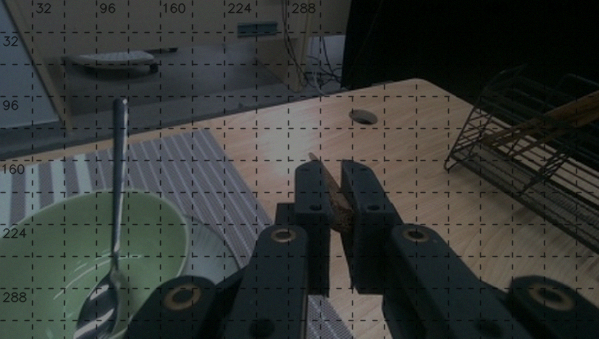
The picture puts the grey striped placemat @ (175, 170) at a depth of 14 inches.
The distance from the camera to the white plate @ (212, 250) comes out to 10 inches.
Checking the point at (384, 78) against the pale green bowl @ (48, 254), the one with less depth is the pale green bowl @ (48, 254).
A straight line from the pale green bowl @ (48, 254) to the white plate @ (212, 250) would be 4 inches long.
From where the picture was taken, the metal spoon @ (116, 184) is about 9 inches away.
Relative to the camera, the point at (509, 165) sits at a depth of 18 inches.
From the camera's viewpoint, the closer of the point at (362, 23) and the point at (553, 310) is the point at (553, 310).
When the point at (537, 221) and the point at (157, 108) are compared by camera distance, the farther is the point at (157, 108).
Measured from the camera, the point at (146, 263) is 10 inches away.
